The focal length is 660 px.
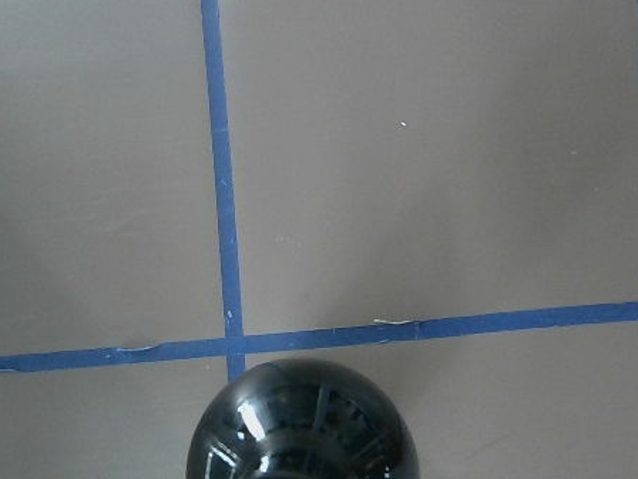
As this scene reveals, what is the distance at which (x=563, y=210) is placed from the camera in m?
0.365

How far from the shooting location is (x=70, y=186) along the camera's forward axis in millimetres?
373

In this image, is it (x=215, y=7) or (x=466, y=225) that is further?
(x=215, y=7)

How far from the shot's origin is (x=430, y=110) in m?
0.376

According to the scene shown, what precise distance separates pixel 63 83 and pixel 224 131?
101mm

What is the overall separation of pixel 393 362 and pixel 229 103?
0.172 m

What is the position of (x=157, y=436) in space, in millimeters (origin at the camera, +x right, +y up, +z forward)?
(-88, -107, 349)

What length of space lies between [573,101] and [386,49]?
4.19 inches

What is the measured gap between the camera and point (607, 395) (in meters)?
0.348

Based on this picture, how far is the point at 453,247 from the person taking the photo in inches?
14.29

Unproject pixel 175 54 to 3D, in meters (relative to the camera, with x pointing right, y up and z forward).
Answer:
(-0.083, 0.107, 0.385)

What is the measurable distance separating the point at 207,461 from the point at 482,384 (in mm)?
199

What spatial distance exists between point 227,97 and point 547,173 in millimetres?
183

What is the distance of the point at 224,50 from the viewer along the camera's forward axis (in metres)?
0.385

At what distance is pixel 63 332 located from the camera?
359 millimetres

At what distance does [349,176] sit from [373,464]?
20.9 centimetres

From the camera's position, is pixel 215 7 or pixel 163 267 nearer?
pixel 163 267

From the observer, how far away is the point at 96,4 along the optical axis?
391mm

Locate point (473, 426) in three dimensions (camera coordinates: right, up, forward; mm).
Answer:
(81, -99, 347)

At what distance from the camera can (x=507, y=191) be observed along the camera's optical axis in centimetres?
36.8
